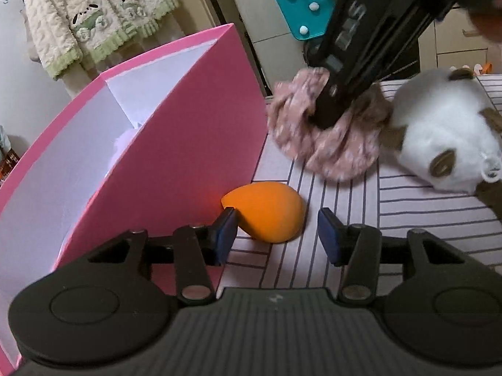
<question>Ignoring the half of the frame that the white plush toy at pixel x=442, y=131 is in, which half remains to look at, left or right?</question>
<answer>left</answer>
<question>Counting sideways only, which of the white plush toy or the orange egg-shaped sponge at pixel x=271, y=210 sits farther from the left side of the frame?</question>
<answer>the white plush toy</answer>
